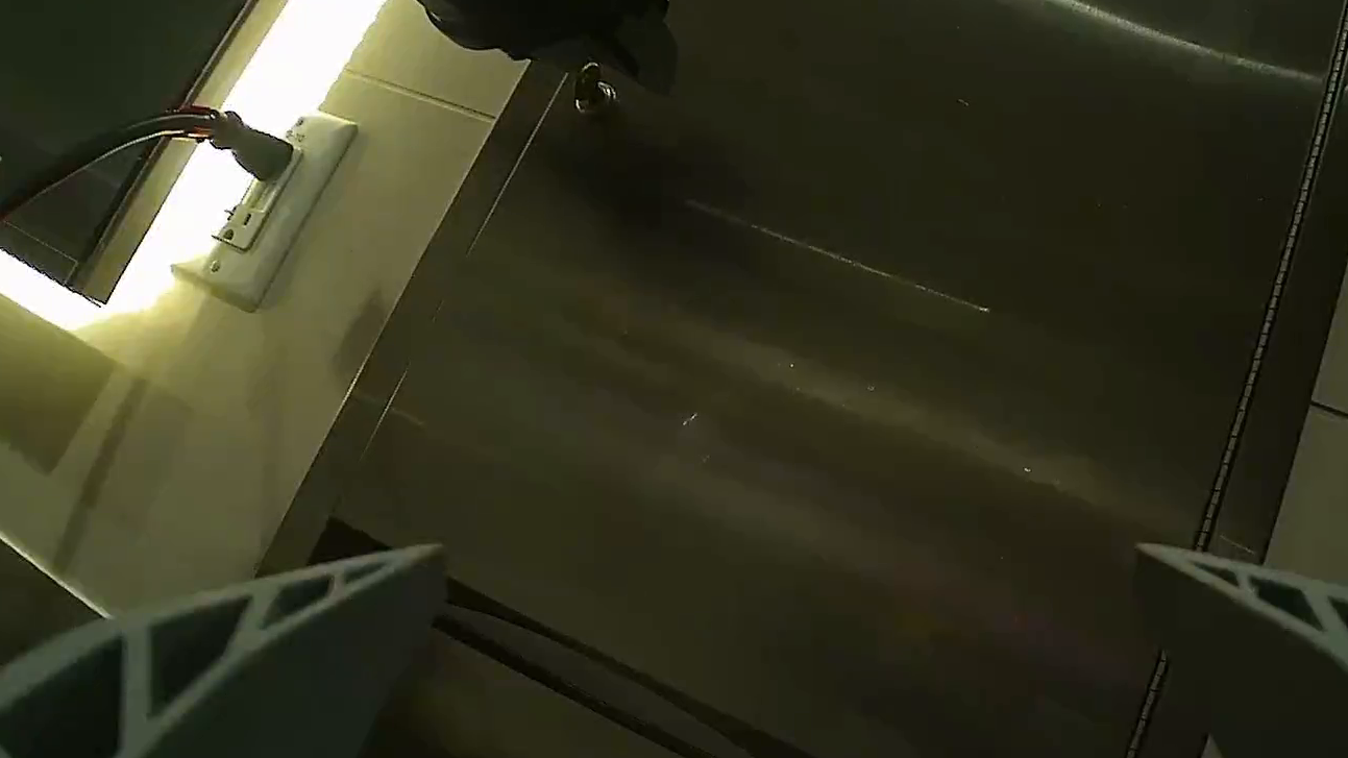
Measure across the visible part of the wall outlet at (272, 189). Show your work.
Real size ≈ 12.0 cm
Edges: (214, 294), (315, 112)
Apparent size = √((315 − 214)² + (294 − 112)²) = 208 px
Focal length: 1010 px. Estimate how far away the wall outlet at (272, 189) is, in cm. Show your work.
Distance from the camera = focal length × real size / apparent size = 1010 × 12.0 / 208 = 58.3 cm
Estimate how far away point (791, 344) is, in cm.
48.9
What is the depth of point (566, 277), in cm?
52.0
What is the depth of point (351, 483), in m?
0.502
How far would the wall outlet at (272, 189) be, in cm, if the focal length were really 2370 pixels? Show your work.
Distance from the camera = focal length × real size / apparent size = 2370 × 12.0 / 208 = 136.7 cm
